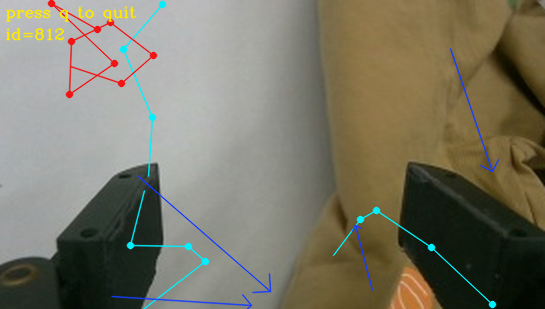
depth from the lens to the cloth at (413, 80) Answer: 181 mm
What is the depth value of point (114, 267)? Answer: 67 mm
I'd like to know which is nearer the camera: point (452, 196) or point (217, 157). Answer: Point (452, 196)
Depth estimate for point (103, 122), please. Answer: 153 mm
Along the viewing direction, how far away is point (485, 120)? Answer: 231 mm
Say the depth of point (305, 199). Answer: 171 mm
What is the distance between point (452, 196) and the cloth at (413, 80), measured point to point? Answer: 109 mm
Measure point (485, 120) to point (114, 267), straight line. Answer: 224 mm
